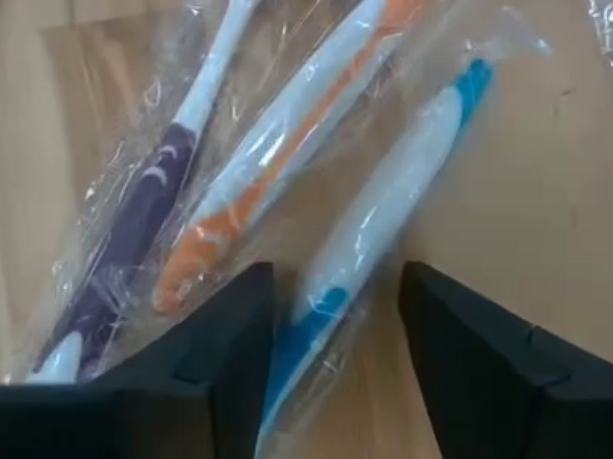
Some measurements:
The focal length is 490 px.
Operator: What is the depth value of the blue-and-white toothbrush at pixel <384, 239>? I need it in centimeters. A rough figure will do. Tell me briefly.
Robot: From the viewpoint of this photo, the blue-and-white toothbrush at pixel <384, 239> is 11 cm away.
